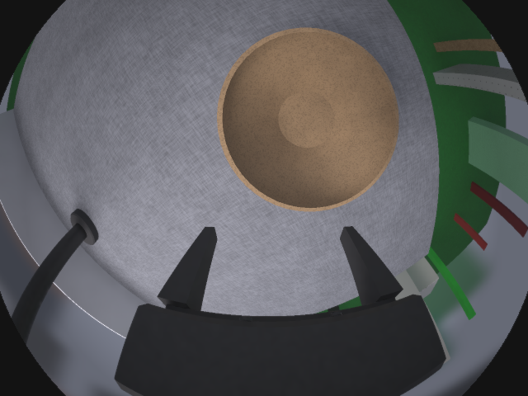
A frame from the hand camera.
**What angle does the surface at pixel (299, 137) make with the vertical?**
90 deg

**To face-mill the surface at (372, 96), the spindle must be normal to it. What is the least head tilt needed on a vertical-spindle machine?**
47 deg

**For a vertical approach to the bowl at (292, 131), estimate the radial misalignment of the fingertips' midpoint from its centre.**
76 millimeters

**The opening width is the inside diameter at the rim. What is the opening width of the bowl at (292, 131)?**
161 millimeters

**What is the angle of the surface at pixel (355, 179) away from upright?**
37 deg

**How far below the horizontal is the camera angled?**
61 deg

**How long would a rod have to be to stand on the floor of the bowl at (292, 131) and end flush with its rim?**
48 millimeters

